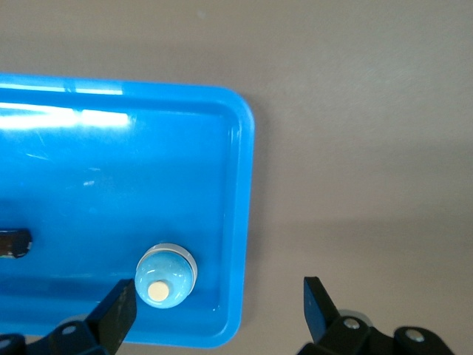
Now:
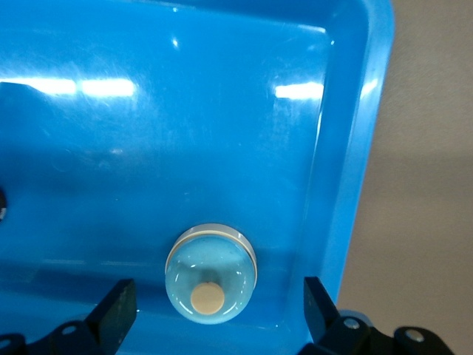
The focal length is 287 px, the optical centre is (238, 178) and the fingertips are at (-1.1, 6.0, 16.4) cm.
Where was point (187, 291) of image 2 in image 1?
[146, 287]
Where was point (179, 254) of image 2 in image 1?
[143, 264]
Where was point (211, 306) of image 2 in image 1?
[161, 296]
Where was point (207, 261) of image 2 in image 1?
[159, 267]
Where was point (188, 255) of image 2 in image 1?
[148, 264]
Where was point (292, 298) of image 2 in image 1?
[223, 289]
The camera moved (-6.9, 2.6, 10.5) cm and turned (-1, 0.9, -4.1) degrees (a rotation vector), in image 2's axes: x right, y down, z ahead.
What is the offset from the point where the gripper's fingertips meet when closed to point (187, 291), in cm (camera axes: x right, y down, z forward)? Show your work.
Same point in image 1: (146, 287)
Lens distortion: small
With the camera's turn undone = (146, 287) rotated by (1, -0.9, 4.1) degrees = (134, 275)
Disparity in x = 134 − 187 = -53 px
Pixels from centre = 134 − 238 = -104 px
Depth = (focal length × move right − pixels from centre × move ahead) ÷ disparity = (287 × (-6.9) − (-104) × 10.5) ÷ (-53) = (-1980.3 − (-1092)) ÷ (-53) = -888.3 ÷ (-53) = 16.8 cm
Right of the camera = (x − centre x) × depth ÷ focal length = (187 − 238) × 16.8 ÷ 287 = -3.0 cm
Down from the camera = (y − centre y) × depth ÷ focal length = (291 − 178) × 16.8 ÷ 287 = 6.6 cm
From the fingertips = (right, down, depth) − fingertips = (-3.0, 6.6, 16.8) − (-1.1, 6.0, 16.4) = (-1.9, 0.6, 0.4) cm
If I closed now, would that point be between the fingertips? yes
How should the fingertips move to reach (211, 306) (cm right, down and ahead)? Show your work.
Same point in image 1: (161, 296)
Lens distortion: small
With the camera's turn undone = (161, 296) rotated by (1, -0.9, 4.1) degrees = (149, 285)
Disparity in x = 149 − 211 = -62 px
Pixels from centre = 149 − 238 = -89 px
Depth = (focal length × move right − pixels from centre × move ahead) ÷ disparity = (287 × (-6.9) − (-89) × 10.5) ÷ (-62) = (-1980.3 − (-934.5)) ÷ (-62) = -1045.8 ÷ (-62) = 16.9 cm
Right of the camera = (x − centre x) × depth ÷ focal length = (211 − 238) × 16.9 ÷ 287 = -1.6 cm
Down from the camera = (y − centre y) × depth ÷ focal length = (306 − 178) × 16.9 ÷ 287 = 7.5 cm
From the fingertips = (right, down, depth) − fingertips = (-1.6, 7.5, 16.9) − (-1.1, 6.0, 16.4) = (-0.5, 1.5, 0.5) cm
If I closed now, would that point be between the fingertips? maybe
